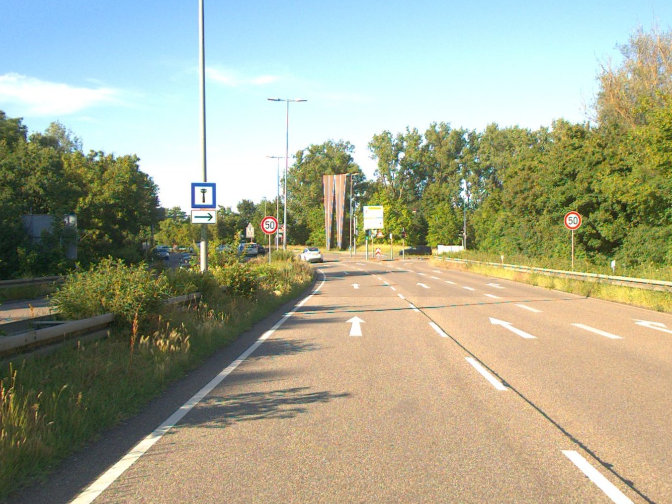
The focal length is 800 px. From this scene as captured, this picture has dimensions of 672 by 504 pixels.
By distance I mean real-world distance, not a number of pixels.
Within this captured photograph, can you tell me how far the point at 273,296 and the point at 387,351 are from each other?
11424mm

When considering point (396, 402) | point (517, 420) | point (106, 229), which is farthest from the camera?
point (106, 229)

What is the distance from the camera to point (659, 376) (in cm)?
1031

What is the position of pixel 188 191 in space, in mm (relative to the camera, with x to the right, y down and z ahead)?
(-3458, -1352, 18962)

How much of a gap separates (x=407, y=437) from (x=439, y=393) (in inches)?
85.9

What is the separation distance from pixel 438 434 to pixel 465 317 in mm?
12820

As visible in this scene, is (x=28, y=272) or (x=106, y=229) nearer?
(x=28, y=272)

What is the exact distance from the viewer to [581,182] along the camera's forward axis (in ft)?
148

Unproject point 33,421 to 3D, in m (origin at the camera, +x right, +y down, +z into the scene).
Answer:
(-2.26, 1.21, 6.09)

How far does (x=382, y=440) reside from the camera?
267 inches

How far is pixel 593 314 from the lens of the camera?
2069 centimetres

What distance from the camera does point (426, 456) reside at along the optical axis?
6189 mm

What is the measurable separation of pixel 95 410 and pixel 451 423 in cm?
321

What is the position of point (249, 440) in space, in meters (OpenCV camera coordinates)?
(-0.72, 1.51, 6.77)

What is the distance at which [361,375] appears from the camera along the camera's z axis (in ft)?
34.0

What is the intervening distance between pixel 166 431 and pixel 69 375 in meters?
1.40

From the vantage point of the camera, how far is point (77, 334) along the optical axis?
9.35 meters

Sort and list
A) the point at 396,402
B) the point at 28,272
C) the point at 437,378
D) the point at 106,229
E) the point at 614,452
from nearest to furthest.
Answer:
the point at 614,452, the point at 396,402, the point at 437,378, the point at 28,272, the point at 106,229

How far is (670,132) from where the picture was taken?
32.5m

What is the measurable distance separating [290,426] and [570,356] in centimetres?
653

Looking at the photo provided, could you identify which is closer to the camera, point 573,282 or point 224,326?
point 224,326

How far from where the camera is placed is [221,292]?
1771cm
